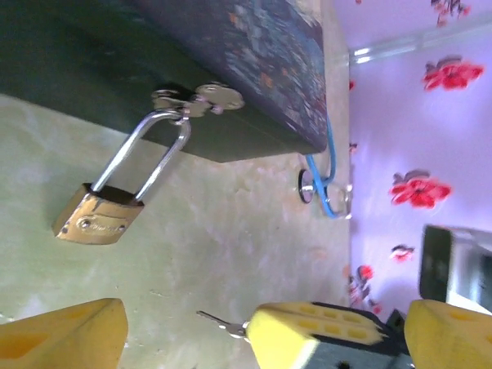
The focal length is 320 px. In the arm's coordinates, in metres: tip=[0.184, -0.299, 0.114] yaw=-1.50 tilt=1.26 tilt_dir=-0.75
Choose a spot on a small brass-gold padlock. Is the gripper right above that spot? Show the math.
Small brass-gold padlock: pixel (93, 219)
Spot straight below the gripper: (49, 280)
Offset right in the picture: about 0.002 m
Offset up in the picture: about 0.027 m
Picture right, in the arm's axes = (cos(yaw), sin(yaw)) = (cos(-1.50), sin(-1.50)) = (0.071, -0.997)
Picture up, in the arm's axes = (-sin(yaw), cos(yaw)) = (0.997, 0.071)
Move = offset right * picture right + offset up * picture up = 0.002 * (0.071, -0.997) + 0.027 * (0.997, 0.071) = (0.027, 0.000) m
New position = tip + move = (0.184, -0.299) + (0.027, 0.000) = (0.211, -0.299) m
Distance to move = sqrt(0.027^2 + 0.000^2) = 0.027 m
Lined up (within 0.02 m)? 0.027 >= 0.02, so no
